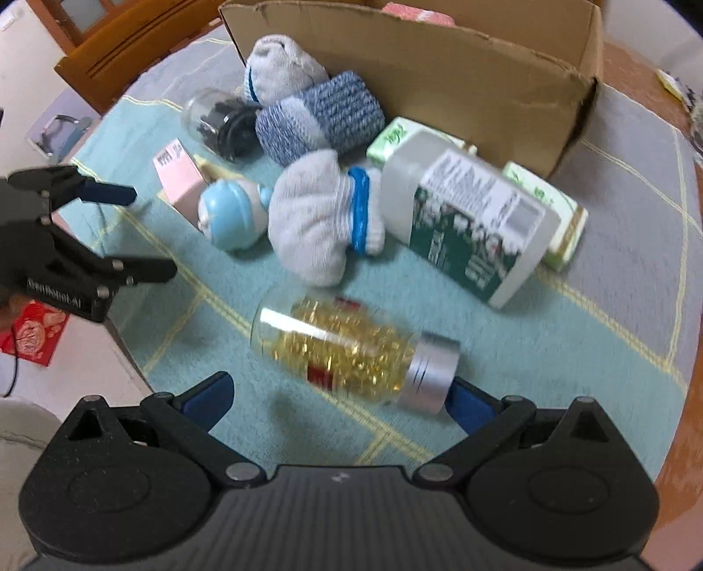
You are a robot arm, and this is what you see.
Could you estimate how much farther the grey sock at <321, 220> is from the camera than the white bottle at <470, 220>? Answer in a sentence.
The extra depth of the grey sock at <321, 220> over the white bottle at <470, 220> is 4.3 centimeters.
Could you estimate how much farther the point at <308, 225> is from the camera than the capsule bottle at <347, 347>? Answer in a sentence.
The extra depth of the point at <308, 225> over the capsule bottle at <347, 347> is 3.3 centimeters.
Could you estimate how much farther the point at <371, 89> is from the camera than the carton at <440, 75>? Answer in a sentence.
The extra depth of the point at <371, 89> over the carton at <440, 75> is 4.6 centimeters.
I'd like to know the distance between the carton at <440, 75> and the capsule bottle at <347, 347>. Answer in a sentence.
The straight-line distance between the carton at <440, 75> and the capsule bottle at <347, 347> is 16.1 centimeters.
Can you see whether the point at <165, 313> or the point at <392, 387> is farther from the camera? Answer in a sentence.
Ranking the point at <165, 313> and the point at <392, 387> by depth, the farther comes out as the point at <165, 313>.
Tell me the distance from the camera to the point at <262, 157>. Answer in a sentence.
The z-distance from the camera to the point at <262, 157> is 23.9 centimeters.
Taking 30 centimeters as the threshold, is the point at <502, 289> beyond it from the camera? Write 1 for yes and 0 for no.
0
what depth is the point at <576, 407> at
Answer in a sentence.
In camera coordinates, the point at <576, 407> has a depth of 7.1 centimeters.
